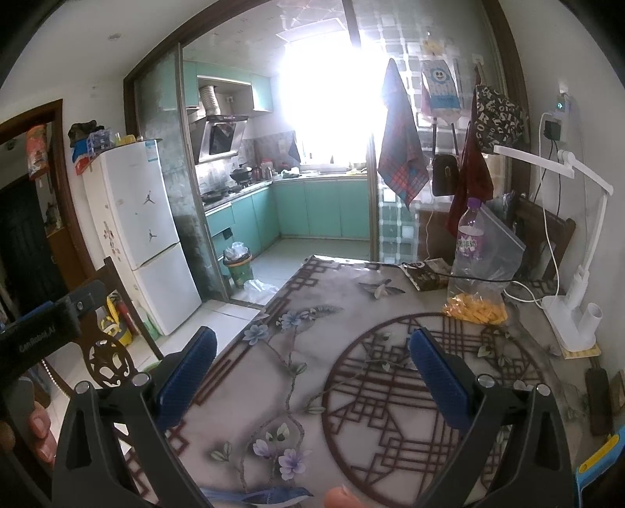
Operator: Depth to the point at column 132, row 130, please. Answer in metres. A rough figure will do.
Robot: Estimated at 1.46 m.
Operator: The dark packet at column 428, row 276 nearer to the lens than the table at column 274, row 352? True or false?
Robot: False.
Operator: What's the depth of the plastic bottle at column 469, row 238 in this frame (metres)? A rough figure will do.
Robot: 0.44 m, roughly.
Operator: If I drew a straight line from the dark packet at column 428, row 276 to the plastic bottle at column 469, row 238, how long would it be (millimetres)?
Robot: I get 169 mm.
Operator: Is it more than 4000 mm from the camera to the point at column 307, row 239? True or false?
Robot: False.
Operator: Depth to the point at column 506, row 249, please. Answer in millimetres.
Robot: Somewhere near 436 mm.
